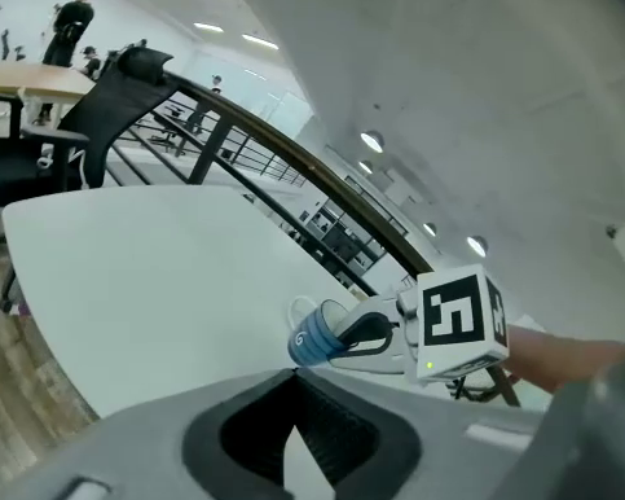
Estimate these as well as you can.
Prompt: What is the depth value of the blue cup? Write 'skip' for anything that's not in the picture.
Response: 9.0in

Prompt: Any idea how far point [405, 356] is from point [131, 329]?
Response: 11.2in

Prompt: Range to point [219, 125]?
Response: 28.1in

